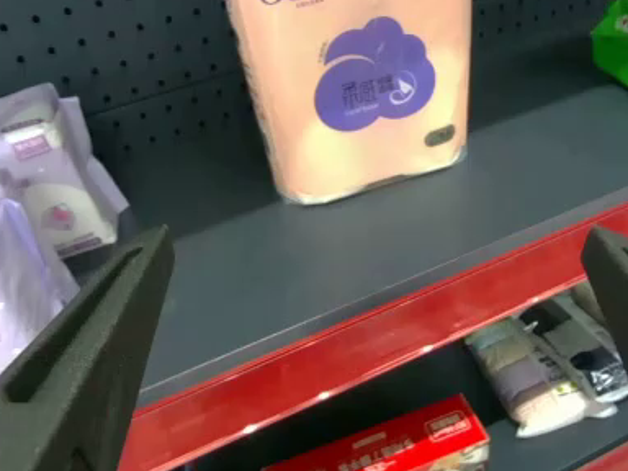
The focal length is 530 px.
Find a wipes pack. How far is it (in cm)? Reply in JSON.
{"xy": [354, 28], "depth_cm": 33.9}
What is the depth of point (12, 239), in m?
0.28
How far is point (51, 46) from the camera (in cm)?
46.2
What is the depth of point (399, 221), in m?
0.38
